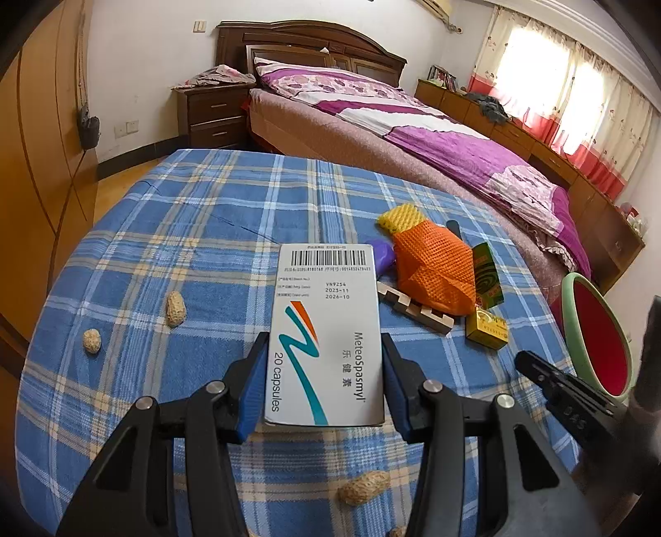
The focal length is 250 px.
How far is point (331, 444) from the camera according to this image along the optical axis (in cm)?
12.5

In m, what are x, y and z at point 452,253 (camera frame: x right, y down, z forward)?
(0.113, -0.018, 0.208)

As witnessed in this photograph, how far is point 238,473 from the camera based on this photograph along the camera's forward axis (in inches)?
4.03

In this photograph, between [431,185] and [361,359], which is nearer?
[361,359]

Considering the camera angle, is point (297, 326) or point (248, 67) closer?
point (297, 326)

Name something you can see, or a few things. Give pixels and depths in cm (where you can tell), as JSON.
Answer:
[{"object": "white MeteoSpasmyl capsule box", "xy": [326, 335], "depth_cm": 10.6}, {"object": "curtained window", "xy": [566, 99]}, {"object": "table", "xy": [198, 231], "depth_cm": 21.7}]

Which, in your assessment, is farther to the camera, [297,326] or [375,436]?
[375,436]

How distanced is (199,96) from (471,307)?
63.54 inches

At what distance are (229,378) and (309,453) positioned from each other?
0.080 metres

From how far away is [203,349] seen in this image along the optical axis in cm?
14.8

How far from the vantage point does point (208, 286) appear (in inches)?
7.12

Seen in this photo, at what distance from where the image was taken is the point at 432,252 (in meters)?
0.204

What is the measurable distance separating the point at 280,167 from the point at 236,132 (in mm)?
1407

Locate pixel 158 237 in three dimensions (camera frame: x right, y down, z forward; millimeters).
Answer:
(-161, -34, 201)

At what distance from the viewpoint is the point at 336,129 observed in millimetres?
933

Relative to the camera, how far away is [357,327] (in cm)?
10.8

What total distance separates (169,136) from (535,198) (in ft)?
7.141

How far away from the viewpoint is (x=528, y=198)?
0.606 metres
